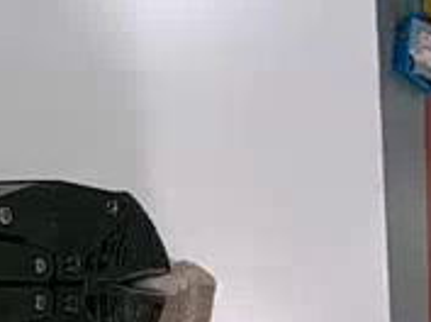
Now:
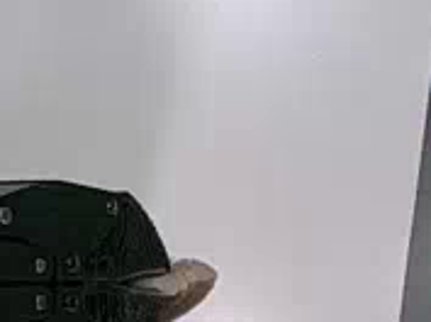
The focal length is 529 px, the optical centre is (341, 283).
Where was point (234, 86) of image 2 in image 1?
out of view
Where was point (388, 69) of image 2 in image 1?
out of view
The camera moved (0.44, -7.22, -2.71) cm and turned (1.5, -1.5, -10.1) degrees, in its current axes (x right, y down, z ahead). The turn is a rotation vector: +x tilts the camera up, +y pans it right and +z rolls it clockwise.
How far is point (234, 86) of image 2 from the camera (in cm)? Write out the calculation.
Same point in image 1: out of view, so can't triangulate
Estimated depth ≈ 39.9 cm
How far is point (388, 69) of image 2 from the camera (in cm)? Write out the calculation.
Same point in image 1: out of view, so can't triangulate
Estimated depth ≈ 52.4 cm
